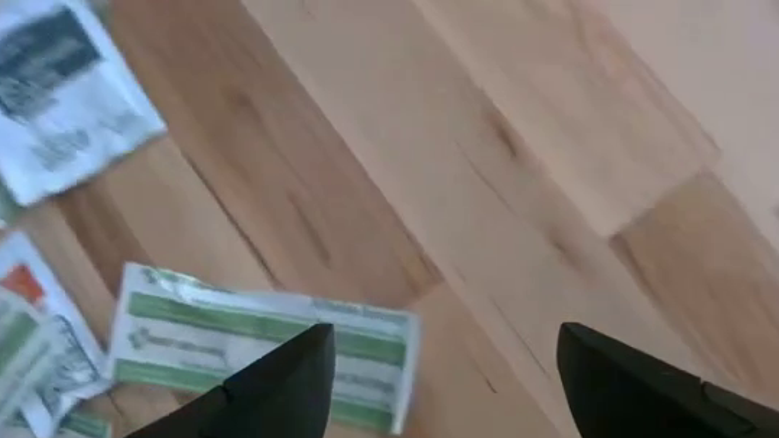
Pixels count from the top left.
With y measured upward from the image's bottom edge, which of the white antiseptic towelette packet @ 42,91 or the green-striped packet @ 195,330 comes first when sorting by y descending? the white antiseptic towelette packet
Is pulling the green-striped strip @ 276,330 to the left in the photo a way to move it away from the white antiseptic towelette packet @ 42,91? no
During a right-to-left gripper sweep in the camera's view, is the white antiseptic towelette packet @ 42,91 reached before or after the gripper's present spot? after
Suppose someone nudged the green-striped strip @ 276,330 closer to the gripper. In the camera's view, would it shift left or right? right
